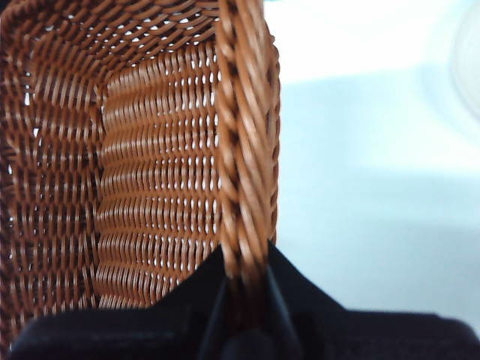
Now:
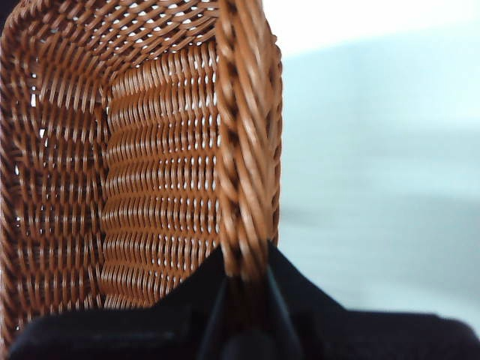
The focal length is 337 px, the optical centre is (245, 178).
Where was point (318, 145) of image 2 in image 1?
hidden
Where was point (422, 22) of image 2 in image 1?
[333, 89]
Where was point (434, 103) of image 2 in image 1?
[341, 155]
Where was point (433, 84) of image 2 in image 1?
[341, 140]
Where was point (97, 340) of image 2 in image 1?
on the gripper
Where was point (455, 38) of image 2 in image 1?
[357, 104]
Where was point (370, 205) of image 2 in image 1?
[291, 242]
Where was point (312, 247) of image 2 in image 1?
hidden
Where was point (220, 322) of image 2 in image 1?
on the gripper
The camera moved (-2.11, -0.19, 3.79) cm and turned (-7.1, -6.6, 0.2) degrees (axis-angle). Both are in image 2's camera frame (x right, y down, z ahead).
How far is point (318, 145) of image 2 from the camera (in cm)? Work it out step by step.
Same point in image 1: hidden, so can't triangulate
Depth by eye ≈ 30.4 cm
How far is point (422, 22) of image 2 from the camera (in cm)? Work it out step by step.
Same point in image 1: (333, 89)
Lens distortion: small
With the camera's turn undone = (333, 89) rotated by (7.1, 6.6, -0.2) degrees = (380, 38)
Disparity in x = 380 - 422 = -42 px
Pixels from centre = 380 - 245 = 135 px
Depth = (focal length · move right - pixels from centre · move ahead) / disparity = (337 · (-2.11) - 135 · 3.79) / (-42) = (-711.07 - 511.65) / (-42) = -1222.72 / (-42) = 29.1 cm
